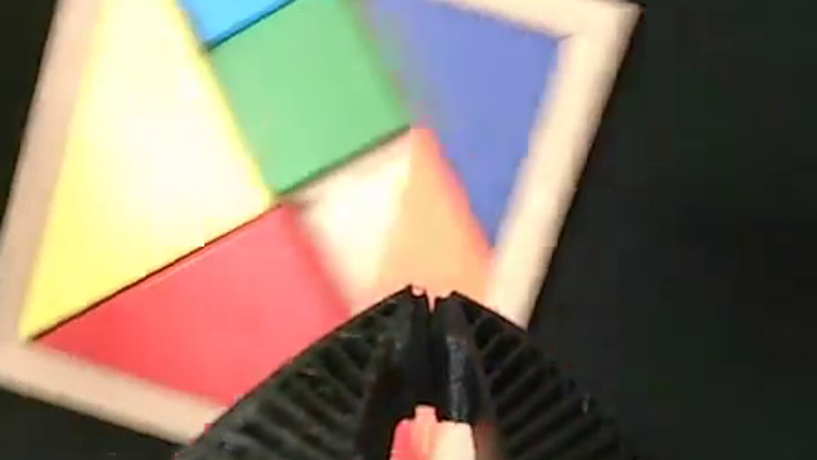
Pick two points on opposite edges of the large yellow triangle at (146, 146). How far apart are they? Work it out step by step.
Physical size ≈ 4.4 cm
Opposite edges: (70, 127), (258, 175)
Size in pixels = √((258 - 70)² + (175 - 127)²) = 194 px
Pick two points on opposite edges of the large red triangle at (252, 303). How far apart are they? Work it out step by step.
Physical size ≈ 5.4 cm
Opposite edges: (124, 374), (326, 264)
Size in pixels = √((326 - 124)² + (374 - 264)²) = 230 px
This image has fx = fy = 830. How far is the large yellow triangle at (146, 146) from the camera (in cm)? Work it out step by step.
Distance from the camera = focal length × physical size / size in pixels = 830 × 4.4 / 194 = 18.8 cm
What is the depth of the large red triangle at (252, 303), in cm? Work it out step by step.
Distance from the camera = focal length × physical size / size in pixels = 830 × 5.4 / 230 = 19.5 cm
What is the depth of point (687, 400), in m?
0.190
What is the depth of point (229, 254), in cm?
18.9
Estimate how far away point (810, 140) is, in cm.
18.1
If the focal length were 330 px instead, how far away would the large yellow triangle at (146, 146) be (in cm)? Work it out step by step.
Distance from the camera = focal length × physical size / size in pixels = 330 × 4.4 / 194 = 7.5 cm
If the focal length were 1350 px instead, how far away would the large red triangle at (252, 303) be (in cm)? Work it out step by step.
Distance from the camera = focal length × physical size / size in pixels = 1350 × 5.4 / 230 = 31.7 cm
